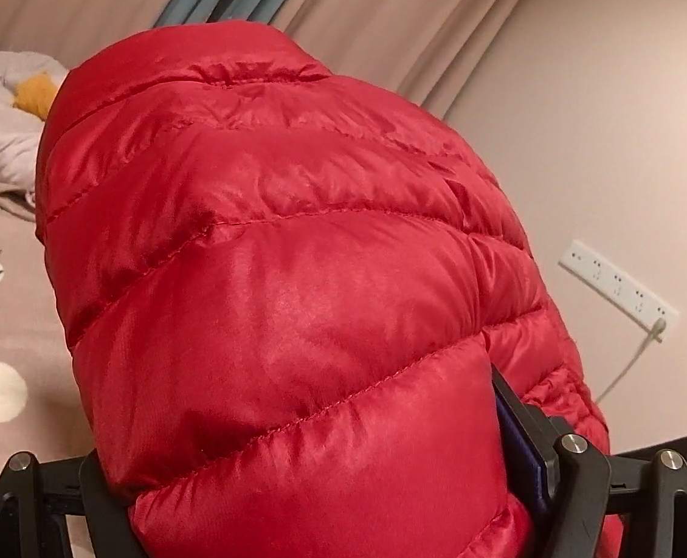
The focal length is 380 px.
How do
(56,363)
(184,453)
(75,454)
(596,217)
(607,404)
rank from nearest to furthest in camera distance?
(184,453) → (75,454) → (56,363) → (607,404) → (596,217)

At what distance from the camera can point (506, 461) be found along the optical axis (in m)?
0.078

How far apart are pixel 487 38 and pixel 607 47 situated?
0.623 metres

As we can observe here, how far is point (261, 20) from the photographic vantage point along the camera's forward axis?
108.4cm

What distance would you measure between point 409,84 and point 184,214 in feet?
5.496

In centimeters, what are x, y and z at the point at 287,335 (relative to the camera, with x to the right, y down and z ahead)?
(-0.9, 1.0, 6.3)

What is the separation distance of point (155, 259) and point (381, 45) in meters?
1.580

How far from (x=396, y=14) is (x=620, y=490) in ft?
5.468

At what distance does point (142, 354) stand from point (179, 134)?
0.170ft

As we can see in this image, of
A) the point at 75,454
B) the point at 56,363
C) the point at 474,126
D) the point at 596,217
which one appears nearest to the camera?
the point at 75,454

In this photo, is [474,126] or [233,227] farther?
[474,126]

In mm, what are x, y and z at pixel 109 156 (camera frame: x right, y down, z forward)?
(-61, -31, 80)

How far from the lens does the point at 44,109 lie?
539 mm

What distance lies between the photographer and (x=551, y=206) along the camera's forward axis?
42.58 inches

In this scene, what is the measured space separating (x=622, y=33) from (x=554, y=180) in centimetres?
75.4

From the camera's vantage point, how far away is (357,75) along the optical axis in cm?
135.2

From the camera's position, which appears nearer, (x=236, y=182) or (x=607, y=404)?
(x=236, y=182)

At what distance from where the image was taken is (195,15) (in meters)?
1.004

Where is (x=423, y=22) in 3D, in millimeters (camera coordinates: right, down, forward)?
(343, -1104, 1318)

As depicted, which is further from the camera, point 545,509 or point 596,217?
point 596,217

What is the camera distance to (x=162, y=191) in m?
0.072

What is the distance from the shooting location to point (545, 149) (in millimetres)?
1149

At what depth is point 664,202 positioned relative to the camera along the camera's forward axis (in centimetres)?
76.3
